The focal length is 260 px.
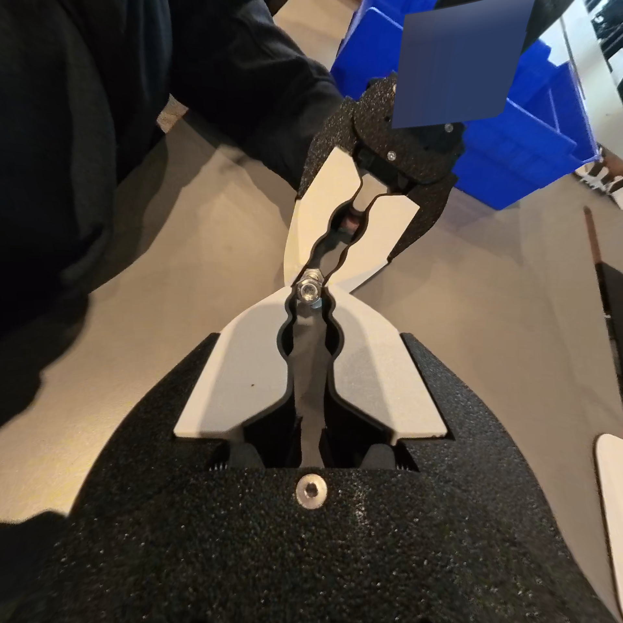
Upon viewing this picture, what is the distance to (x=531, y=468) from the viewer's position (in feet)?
0.81

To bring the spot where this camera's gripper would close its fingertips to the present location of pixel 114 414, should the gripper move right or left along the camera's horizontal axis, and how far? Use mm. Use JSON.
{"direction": "left", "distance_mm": 121}

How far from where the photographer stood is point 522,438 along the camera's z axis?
0.25 m

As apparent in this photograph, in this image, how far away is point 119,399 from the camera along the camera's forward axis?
6.42 inches

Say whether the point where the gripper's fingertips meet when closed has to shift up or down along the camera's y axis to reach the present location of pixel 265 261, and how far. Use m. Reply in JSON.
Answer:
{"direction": "up", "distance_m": 0.033}

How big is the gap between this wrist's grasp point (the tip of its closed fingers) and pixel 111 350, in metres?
0.14

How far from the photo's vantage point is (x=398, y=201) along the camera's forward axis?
0.17m

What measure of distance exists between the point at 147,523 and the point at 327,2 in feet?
2.06

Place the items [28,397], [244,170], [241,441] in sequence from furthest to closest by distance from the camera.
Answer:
1. [244,170]
2. [28,397]
3. [241,441]

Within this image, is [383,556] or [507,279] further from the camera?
[507,279]

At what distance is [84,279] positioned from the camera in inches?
7.01

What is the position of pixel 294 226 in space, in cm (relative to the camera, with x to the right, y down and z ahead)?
(-1.1, -5.3, 16.2)

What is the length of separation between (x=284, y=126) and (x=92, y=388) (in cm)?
25.0

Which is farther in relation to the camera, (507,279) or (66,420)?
(507,279)

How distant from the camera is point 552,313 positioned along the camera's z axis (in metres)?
0.33

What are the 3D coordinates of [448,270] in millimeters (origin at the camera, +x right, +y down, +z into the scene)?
(156, -47, 298)

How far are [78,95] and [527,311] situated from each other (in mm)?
435

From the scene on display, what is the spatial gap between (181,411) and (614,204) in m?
0.80

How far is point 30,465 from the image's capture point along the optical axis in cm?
14.1

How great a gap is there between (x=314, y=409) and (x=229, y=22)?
1.023ft

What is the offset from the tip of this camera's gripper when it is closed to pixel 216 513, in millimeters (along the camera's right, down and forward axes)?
(-17, 46, -97)

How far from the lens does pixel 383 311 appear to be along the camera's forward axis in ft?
0.82

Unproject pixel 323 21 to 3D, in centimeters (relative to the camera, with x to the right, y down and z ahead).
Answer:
(1.7, -42.4, 38.2)

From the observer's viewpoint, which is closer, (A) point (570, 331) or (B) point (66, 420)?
(B) point (66, 420)

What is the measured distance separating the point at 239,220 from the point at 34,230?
0.13m

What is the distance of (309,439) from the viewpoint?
191 millimetres

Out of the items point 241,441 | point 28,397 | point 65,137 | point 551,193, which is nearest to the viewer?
point 241,441
